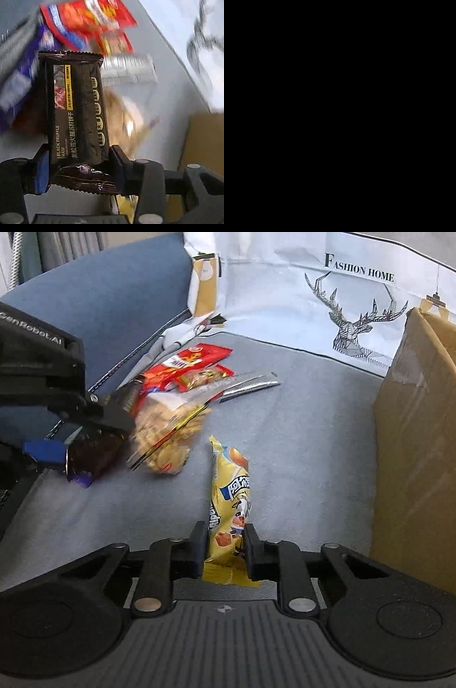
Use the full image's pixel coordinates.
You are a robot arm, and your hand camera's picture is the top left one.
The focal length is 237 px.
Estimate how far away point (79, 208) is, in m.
0.219
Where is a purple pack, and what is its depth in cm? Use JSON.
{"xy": [18, 84], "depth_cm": 19.0}
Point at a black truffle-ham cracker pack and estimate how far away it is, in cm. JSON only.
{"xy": [77, 109], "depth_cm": 14.5}
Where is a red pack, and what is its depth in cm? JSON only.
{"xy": [92, 14], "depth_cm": 28.4}
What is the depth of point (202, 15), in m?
0.446
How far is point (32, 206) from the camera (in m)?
0.193
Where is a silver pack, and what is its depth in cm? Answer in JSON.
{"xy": [126, 68], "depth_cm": 30.0}
